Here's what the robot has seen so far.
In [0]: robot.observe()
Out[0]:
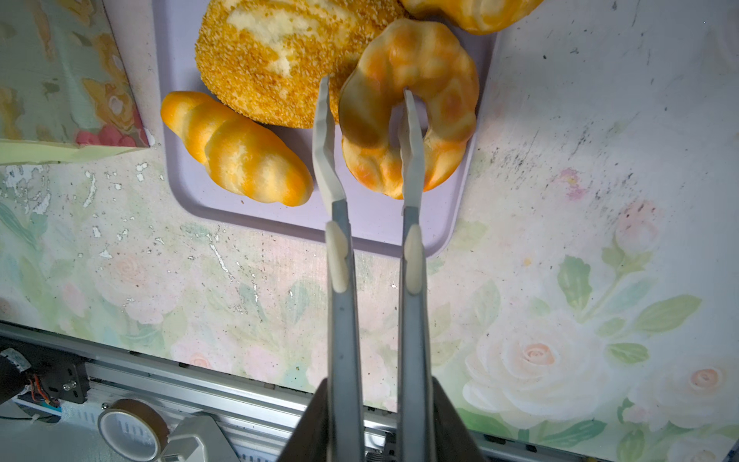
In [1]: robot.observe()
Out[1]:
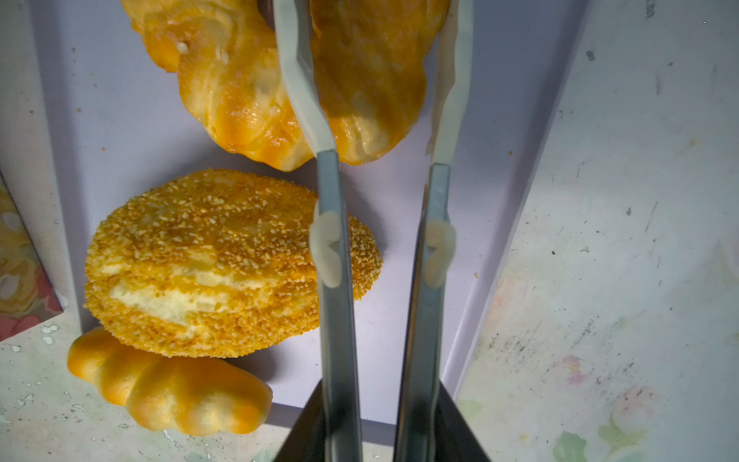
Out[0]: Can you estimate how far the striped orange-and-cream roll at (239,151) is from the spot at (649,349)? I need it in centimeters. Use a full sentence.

The segment joining the spot at (649,349) and the striped orange-and-cream roll at (239,151) has a length of 40 centimeters.

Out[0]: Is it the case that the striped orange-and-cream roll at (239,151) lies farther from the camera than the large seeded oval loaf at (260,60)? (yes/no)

Yes

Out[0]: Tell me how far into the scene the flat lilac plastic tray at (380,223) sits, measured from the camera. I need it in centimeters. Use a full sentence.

The depth of the flat lilac plastic tray at (380,223) is 24 centimeters.

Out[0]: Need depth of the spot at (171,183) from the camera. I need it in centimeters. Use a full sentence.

The range from the camera to the spot at (171,183) is 25 centimeters.

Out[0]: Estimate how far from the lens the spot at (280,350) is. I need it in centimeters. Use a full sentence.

Seen from the camera, the spot at (280,350) lies at a depth of 30 centimeters.

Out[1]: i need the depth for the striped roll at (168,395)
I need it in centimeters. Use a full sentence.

Relative to the camera, the striped roll at (168,395) sits at a depth of 16 centimeters.

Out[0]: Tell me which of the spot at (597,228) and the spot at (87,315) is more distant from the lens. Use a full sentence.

Comparing the spot at (597,228) with the spot at (87,315), the object at greater depth is the spot at (87,315).

